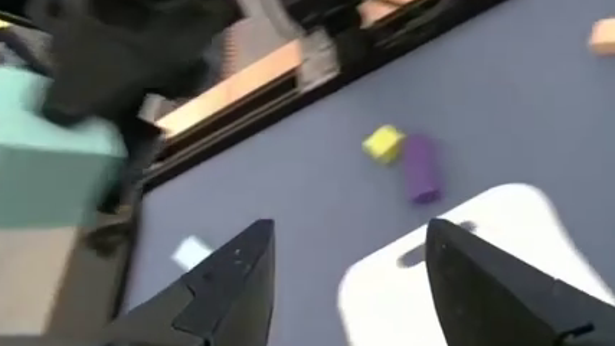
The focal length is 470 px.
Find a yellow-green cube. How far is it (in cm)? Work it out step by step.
Location: (382, 143)
Edge pixels: (372, 156), (398, 130)
Span in the image = √((398 - 372)² + (156 - 130)²) = 37 px
Physical span ≈ 3.6 cm
Distance = focal length · physical span / span in the image = 470 · 3.6 / 37 = 45.7 cm
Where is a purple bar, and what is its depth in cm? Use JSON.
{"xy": [424, 186], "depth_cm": 40.4}
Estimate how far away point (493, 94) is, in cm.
44.0
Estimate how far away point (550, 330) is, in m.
0.060
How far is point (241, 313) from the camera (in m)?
0.073
